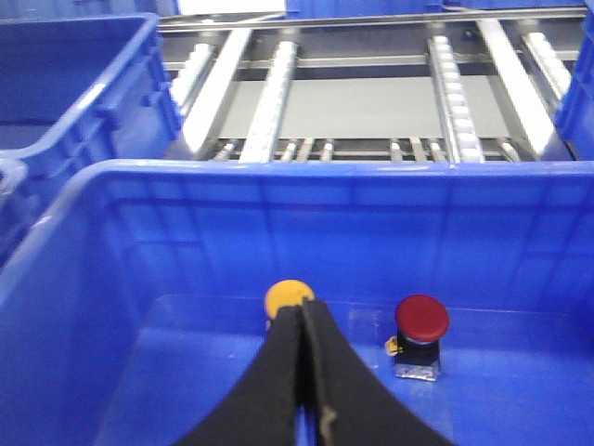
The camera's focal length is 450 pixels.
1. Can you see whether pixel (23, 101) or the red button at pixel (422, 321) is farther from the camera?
pixel (23, 101)
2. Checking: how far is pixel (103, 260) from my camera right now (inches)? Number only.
14.2
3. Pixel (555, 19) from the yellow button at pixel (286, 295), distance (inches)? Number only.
35.2
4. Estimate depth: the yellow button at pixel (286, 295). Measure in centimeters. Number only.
34.6
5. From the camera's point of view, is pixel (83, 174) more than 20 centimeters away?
yep
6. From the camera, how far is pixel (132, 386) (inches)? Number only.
15.1
